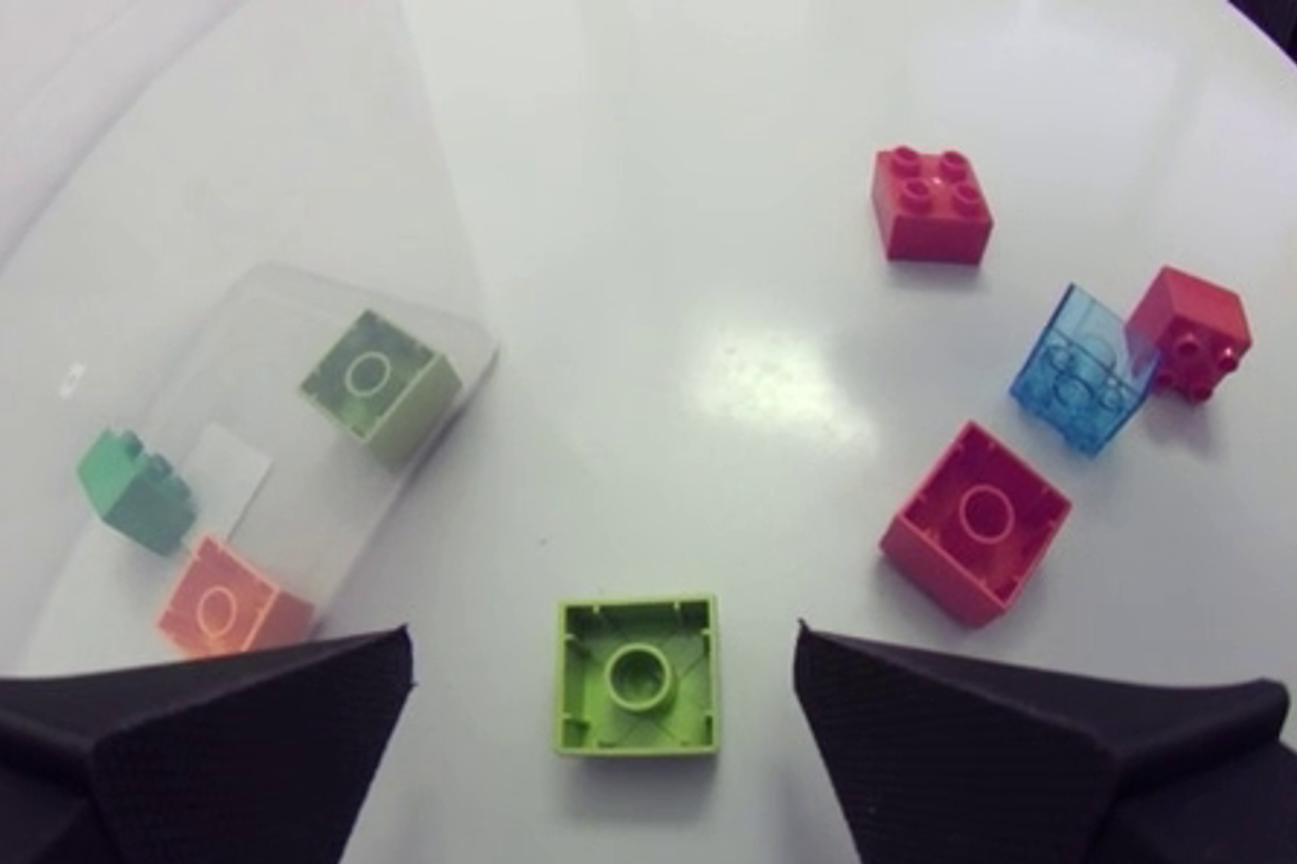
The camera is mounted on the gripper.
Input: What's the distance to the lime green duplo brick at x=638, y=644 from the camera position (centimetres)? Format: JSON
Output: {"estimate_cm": 12.6}
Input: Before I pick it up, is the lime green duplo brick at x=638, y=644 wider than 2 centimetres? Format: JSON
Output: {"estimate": true}
